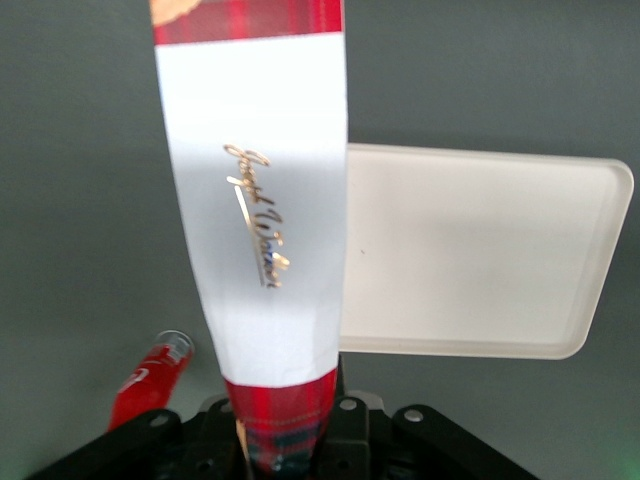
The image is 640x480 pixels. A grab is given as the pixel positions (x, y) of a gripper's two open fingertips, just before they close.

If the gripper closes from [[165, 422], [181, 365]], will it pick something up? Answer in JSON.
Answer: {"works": false, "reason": "slips"}

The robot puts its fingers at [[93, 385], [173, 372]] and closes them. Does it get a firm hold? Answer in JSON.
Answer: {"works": false, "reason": "slips"}

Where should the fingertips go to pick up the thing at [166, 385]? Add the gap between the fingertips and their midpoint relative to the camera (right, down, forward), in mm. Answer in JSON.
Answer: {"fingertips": [[102, 404], [180, 388]], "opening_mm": 88, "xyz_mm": [-194, 161, 412]}

